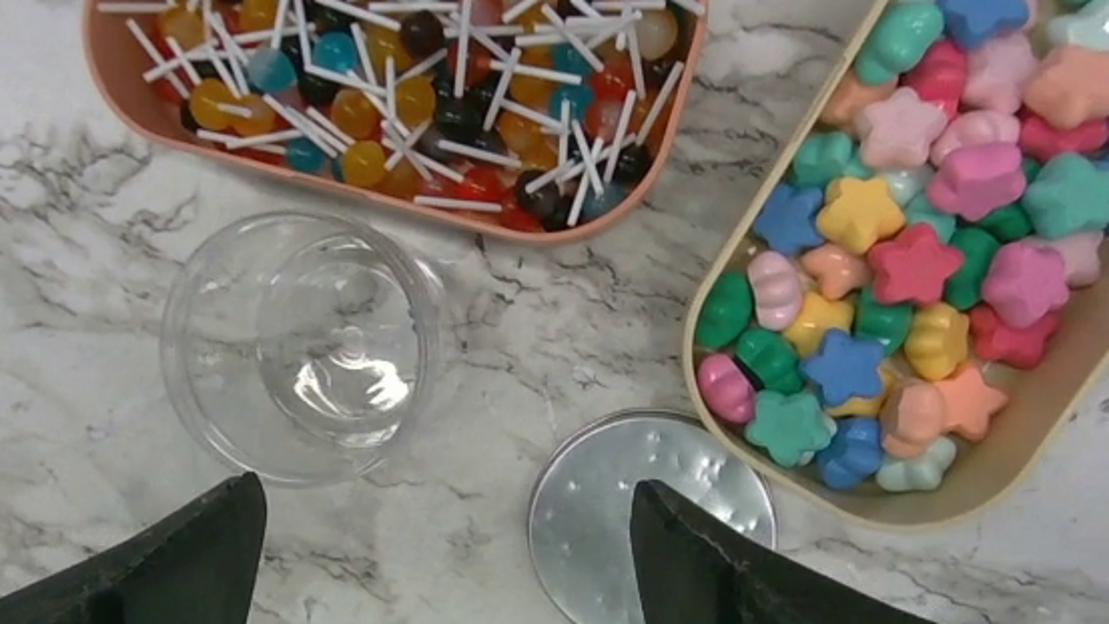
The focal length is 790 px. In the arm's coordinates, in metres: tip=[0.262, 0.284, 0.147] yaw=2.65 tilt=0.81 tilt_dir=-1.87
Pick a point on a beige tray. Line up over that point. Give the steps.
Beige tray: at (991, 468)
Where the gripper would land: (532, 425)
Error right in the image ≈ 0.136 m
Error up in the image ≈ -0.008 m
Image right, in the arm's axes = (cos(yaw), sin(yaw)) = (cos(2.65), sin(2.65)) = (-0.882, 0.472)
Image up, in the arm's axes = (-sin(yaw), cos(yaw)) = (-0.472, -0.882)
Move = error right × image right + error up × image up = 0.136 × (-0.882, 0.472) + (-0.008) × (-0.472, -0.882) = (-0.116, 0.071) m
Goal = tip + move = (0.262, 0.284) + (-0.116, 0.071) = (0.146, 0.355) m
Length of the move = √((-0.116)² + 0.071²) = 0.136 m
Lined up before moving (within 0.02 m)? 0.136 ≥ 0.02, so no
